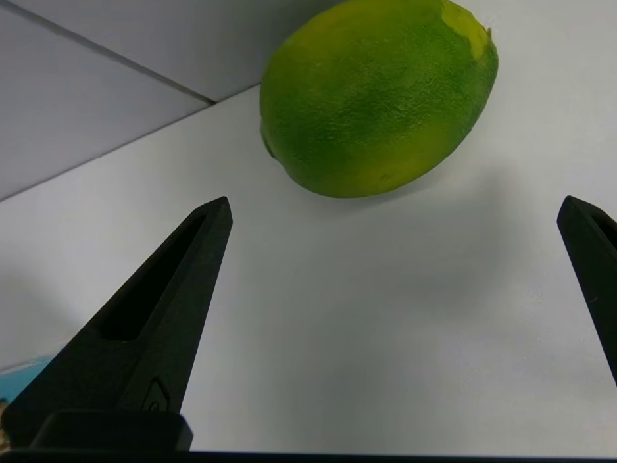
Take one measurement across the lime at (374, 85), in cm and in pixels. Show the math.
True size ≈ 6.4 cm
Edge pixels: (313, 17), (442, 160)
Apparent size = sqrt((442 - 313)^2 + (160 - 17)^2) = 193 px
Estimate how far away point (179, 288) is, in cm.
8.4
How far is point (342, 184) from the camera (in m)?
0.149
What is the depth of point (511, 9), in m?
0.179
